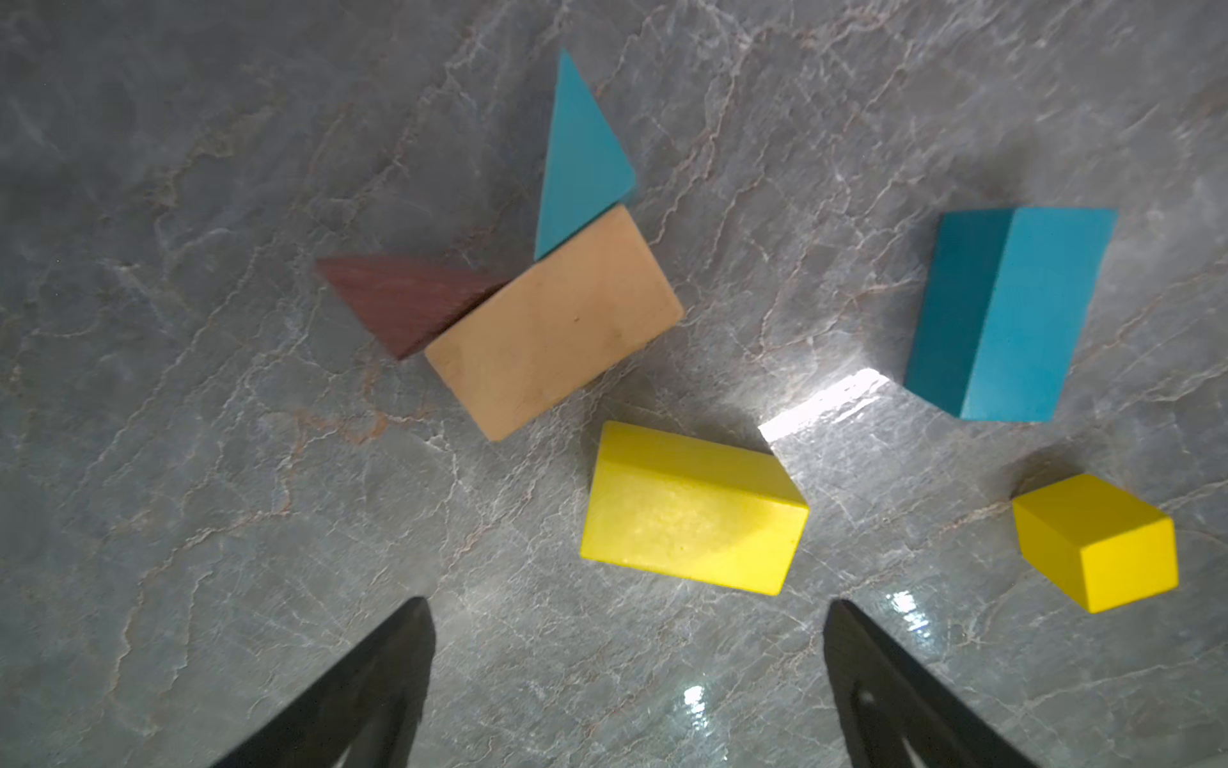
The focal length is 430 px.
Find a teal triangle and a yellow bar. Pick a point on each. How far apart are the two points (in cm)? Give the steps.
Teal triangle: pixel (579, 160), depth ≈ 9.0 cm
Yellow bar: pixel (691, 510), depth ≈ 11.2 cm
Gap across the image ≈ 7.9 cm
Depth gap = 11.2 − 9.0 = 2.2 cm
Straight-line distance = √(gap across the image² + depth gap²) = √(7.9² + 2.2²) = 8.2 cm
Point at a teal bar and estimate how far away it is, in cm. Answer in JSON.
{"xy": [1010, 312], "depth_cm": 10.4}
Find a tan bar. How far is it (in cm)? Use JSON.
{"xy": [554, 322], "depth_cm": 9.9}
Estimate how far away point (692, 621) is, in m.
0.16
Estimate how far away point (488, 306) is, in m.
0.10
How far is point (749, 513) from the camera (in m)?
0.11
